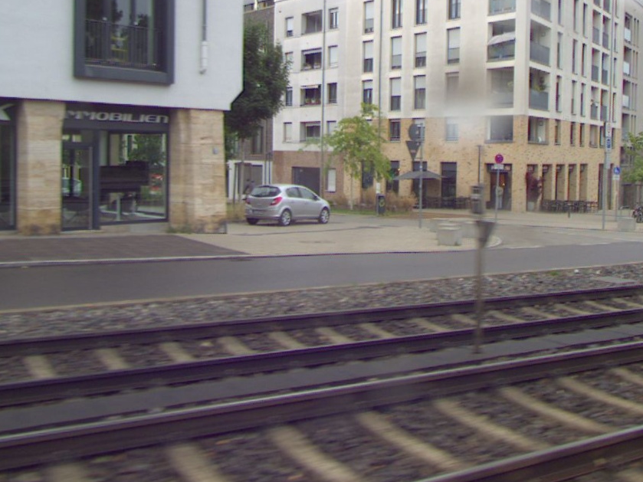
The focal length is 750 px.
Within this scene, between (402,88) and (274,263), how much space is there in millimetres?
41782

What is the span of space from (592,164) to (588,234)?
133ft

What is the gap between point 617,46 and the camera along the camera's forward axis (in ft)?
215

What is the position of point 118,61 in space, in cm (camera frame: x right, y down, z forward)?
(-522, -442, 1906)

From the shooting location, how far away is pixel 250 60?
3000 centimetres

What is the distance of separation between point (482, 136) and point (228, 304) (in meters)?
41.2

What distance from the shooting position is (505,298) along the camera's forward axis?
1054cm

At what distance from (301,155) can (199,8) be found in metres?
42.3

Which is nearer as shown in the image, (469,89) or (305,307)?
(305,307)

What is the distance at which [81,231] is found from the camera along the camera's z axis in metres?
18.3

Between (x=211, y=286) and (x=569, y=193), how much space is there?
45.0 meters

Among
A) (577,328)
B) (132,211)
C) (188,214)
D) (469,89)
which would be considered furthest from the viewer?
(469,89)

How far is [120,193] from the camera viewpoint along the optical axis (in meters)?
21.7

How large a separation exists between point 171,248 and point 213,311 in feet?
22.4

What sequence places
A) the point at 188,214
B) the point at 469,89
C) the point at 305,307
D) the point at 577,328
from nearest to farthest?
the point at 577,328 < the point at 305,307 < the point at 188,214 < the point at 469,89

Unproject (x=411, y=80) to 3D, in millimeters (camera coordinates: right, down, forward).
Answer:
(6394, -10966, 53128)

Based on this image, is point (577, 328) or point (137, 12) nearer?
point (577, 328)

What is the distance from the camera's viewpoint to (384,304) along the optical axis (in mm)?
9369

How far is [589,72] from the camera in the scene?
192 feet

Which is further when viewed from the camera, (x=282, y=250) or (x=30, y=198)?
(x=30, y=198)

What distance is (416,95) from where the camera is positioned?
52.8 m

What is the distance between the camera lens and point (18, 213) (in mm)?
18042

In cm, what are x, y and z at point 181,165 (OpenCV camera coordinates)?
(-390, -204, 2083)
